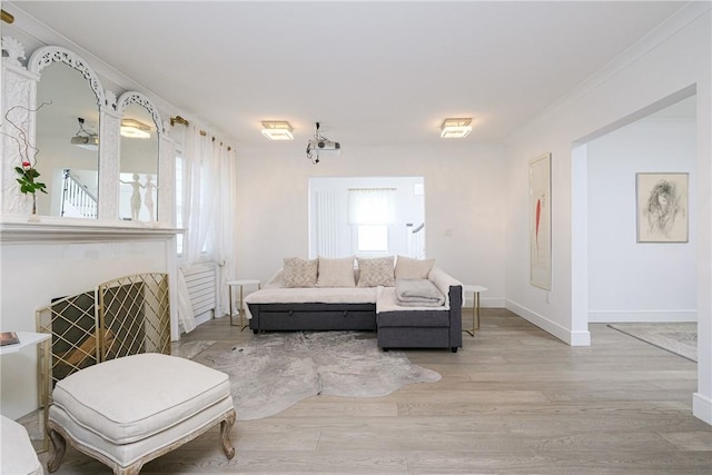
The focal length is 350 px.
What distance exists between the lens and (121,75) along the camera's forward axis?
3.12 m

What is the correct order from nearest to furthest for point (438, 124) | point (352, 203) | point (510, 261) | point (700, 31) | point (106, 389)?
point (106, 389)
point (700, 31)
point (438, 124)
point (510, 261)
point (352, 203)

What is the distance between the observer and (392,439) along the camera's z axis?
6.72 feet

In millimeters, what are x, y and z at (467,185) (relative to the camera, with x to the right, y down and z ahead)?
(1793, -839, 5602)

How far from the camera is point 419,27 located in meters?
2.38

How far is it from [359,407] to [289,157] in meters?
4.29

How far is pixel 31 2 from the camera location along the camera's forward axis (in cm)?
217

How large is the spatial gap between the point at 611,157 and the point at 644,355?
262 centimetres

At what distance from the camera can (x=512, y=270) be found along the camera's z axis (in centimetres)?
529

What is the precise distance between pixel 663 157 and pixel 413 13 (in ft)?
14.5

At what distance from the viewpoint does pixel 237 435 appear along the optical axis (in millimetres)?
2115

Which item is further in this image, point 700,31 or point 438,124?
point 438,124

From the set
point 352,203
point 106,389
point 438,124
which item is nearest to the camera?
point 106,389

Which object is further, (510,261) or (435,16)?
(510,261)

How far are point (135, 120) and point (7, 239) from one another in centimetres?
168

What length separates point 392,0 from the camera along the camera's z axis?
2117 mm

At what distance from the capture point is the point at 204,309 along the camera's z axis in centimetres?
471

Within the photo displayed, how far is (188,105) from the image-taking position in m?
3.88

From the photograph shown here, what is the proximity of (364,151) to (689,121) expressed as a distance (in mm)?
4367

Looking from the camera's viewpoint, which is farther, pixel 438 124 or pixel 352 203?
pixel 352 203

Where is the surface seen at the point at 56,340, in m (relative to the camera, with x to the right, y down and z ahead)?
(-2.08, 0.72, 2.43)

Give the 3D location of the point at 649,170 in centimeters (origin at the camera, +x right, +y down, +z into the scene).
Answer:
(389, -88, 463)

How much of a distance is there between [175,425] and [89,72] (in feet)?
9.12
